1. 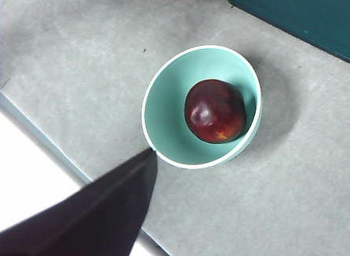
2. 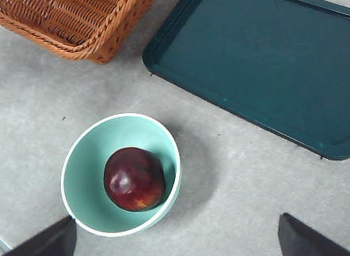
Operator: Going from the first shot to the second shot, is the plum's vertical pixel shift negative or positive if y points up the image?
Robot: Negative
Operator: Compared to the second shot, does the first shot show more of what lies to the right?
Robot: No
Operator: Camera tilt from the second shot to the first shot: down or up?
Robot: Down
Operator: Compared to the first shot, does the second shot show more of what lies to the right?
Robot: Yes
